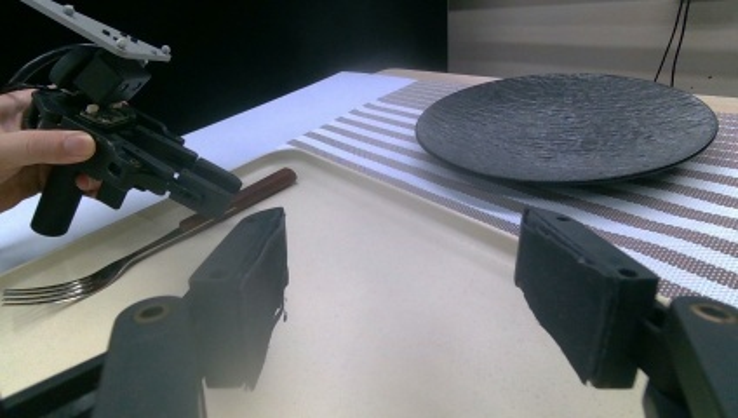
**Say the depth of the spot at pixel (730, 272). (in cm) Roughly is fine.**
It's about 17 centimeters away.

**Let me check the distance from the spot at pixel (117, 302) to the spot at pixel (489, 237). (in cm) Roughly is fine.**
It comes to 23 centimeters.

**the spot at pixel (587, 114) vs the spot at pixel (209, 68), which is further away**
The more distant is the spot at pixel (209, 68).

**Give me the depth of the spot at pixel (489, 237). (in cm) Roughly is fine.**
It's 21 centimeters away.

**camera to the spot at pixel (117, 302) distance pls
(in cm) Roughly is fine.**
23 centimeters from the camera.

**What's the depth to the spot at pixel (629, 161) in cm? Roughly is fine.**
Close to 24 centimeters.

**Distance of the spot at pixel (303, 169) from the lens in cm? Roughly is fine.**
Roughly 34 centimeters.

